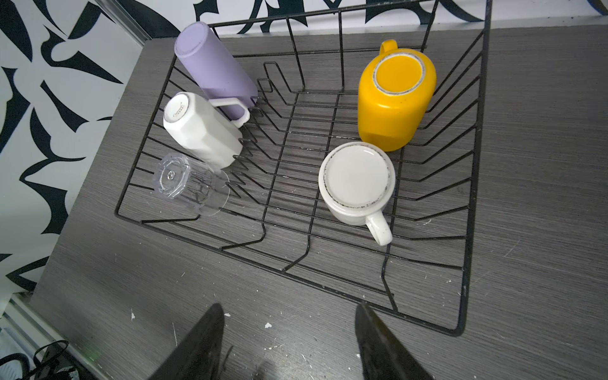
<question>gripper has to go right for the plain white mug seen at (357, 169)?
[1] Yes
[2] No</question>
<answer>1</answer>
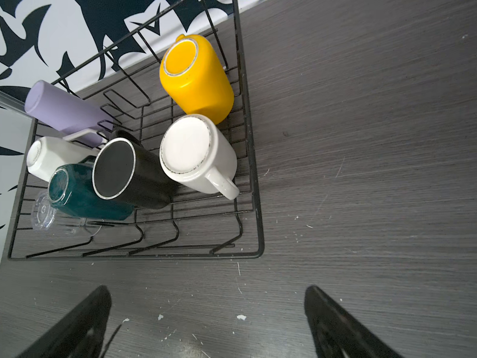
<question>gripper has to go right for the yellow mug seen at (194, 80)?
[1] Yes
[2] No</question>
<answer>2</answer>
